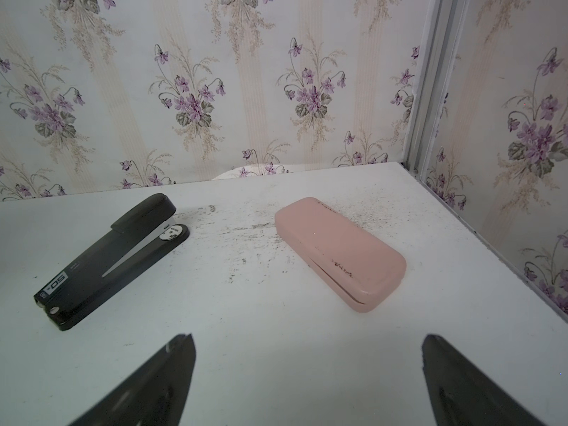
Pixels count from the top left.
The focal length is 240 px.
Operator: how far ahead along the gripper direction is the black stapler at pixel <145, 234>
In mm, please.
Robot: 172 mm
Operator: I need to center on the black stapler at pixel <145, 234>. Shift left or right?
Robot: left
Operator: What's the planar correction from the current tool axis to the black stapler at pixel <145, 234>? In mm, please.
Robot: 184 mm to the left, 58 mm down
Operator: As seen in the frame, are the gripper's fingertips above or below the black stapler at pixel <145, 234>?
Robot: below
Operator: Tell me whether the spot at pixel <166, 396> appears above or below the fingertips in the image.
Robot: below
